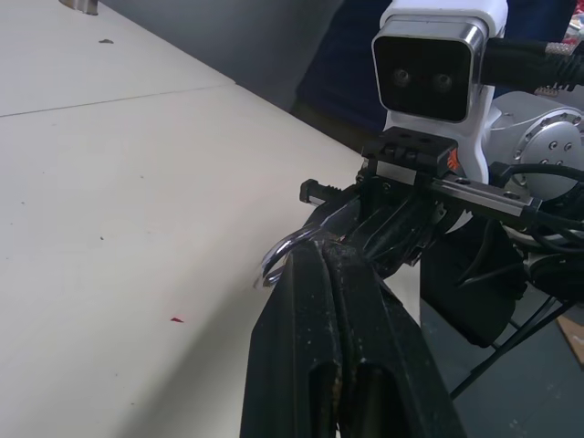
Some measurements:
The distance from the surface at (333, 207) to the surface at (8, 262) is 0.16 m.
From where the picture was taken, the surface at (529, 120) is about 0.21 m away.
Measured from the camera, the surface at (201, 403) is 0.16 m away.
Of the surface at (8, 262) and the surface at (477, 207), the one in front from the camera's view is the surface at (477, 207).
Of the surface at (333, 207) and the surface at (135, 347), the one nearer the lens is the surface at (333, 207).
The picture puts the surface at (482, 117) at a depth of 0.15 m.
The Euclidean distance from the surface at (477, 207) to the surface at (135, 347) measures 0.16 m.
